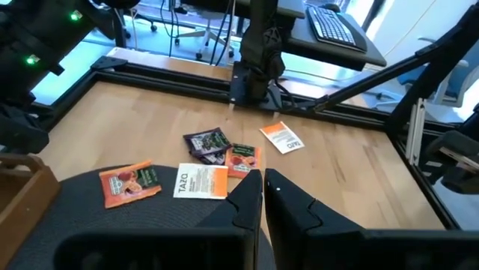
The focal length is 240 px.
Which direction and how far sideways to align the fingertips with the orange packet at 130,183? Use inches. Use a full sentence.
=> To be in line with the orange packet at 130,183, the fingertips should slide 7.1 in left.
Which direction and how far sideways to align the fingertips with the dark packet at 206,142? Use inches. Use a full sentence.
=> To be in line with the dark packet at 206,142, the fingertips should slide 3.0 in left.
vertical offset of the orange packet at 130,183 from the tool axis in the end effector's frame? Use inches. Use a full sentence.
=> In the end effector frame, the vertical misalignment between the approach axis and the orange packet at 130,183 is 5.3 in down.
Along the approach direction, how far is the dark packet at 206,142 past the fingertips? Use inches. Use a full sentence.
=> Counting only the direction the gripper points, the dark packet at 206,142 is ahead of the jaw tips by 12.9 in.
